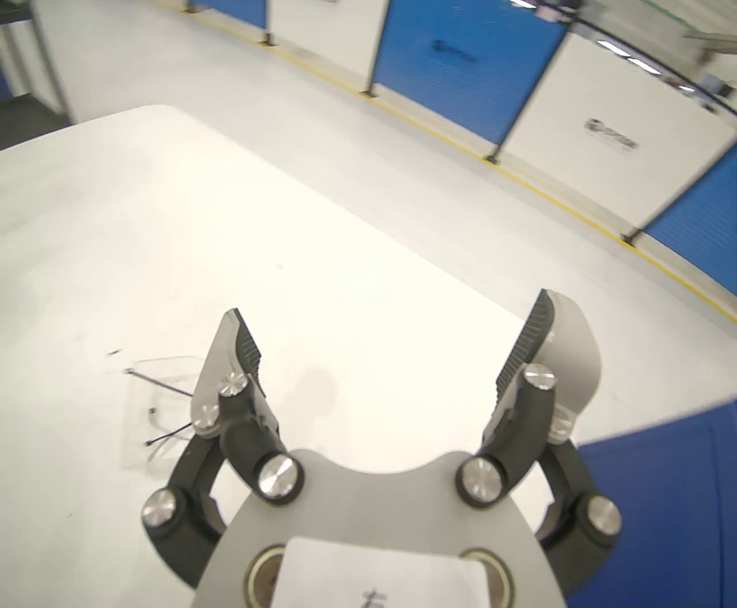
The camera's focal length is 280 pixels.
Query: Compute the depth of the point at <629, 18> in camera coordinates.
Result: Roughly 1.70 m.
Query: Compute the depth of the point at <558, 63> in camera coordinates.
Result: Roughly 1.99 m.
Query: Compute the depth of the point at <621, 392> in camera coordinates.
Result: Roughly 1.35 m.
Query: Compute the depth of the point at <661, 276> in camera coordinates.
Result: Roughly 2.22 m.
